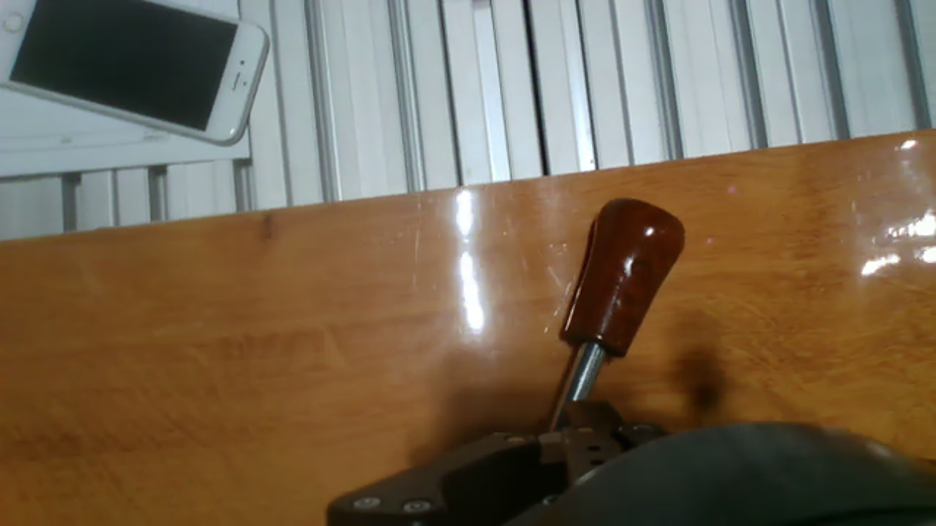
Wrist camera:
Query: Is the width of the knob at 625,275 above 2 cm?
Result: yes
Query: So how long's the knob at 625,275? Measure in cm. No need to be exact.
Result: Around 7 cm, longest side.
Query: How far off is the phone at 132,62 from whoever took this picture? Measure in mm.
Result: The phone at 132,62 sits about 349 mm away.
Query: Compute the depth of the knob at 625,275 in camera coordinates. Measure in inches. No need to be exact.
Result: About 12 in.
